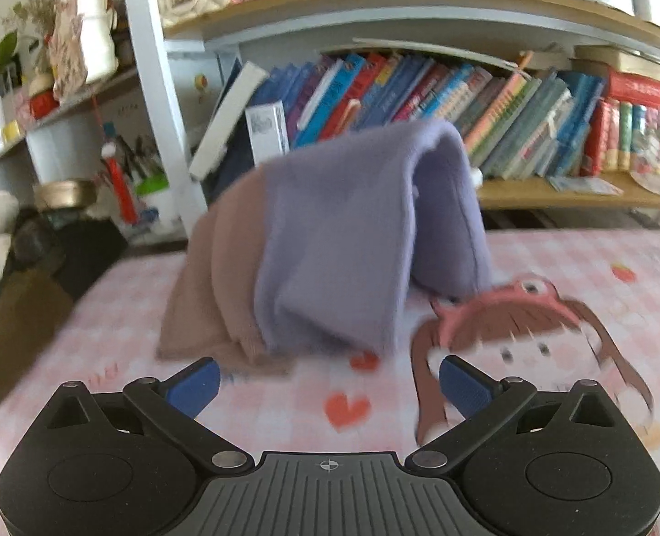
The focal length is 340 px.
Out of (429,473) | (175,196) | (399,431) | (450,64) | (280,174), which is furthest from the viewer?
(175,196)

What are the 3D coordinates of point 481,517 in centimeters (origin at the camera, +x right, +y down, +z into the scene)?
(2.5, 4.1, 4.1)

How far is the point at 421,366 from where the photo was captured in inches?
9.96

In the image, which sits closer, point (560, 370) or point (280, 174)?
point (560, 370)

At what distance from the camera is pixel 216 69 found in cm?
56.3

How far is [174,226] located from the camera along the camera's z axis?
538 millimetres

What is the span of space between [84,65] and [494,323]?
582mm

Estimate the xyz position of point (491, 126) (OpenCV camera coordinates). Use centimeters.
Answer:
(23.0, -20.4, 42.3)

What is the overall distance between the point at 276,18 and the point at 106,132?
569 millimetres

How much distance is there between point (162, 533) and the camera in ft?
0.119

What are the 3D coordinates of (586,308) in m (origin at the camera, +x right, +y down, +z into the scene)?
(0.252, 0.038, 0.265)

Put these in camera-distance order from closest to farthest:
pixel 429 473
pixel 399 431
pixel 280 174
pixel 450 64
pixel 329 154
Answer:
1. pixel 429 473
2. pixel 399 431
3. pixel 329 154
4. pixel 280 174
5. pixel 450 64

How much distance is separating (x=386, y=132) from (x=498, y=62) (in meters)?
0.276

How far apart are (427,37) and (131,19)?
479mm

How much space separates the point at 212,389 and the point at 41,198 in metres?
0.602

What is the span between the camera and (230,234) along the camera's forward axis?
31.8 centimetres

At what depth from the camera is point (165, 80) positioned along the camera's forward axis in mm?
353

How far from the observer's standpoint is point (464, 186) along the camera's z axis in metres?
0.242

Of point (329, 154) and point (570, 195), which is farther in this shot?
point (570, 195)

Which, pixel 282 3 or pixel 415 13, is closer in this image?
pixel 282 3

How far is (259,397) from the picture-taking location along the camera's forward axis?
9.82 inches

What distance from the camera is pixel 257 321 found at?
286mm

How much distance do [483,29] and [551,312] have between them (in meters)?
0.510
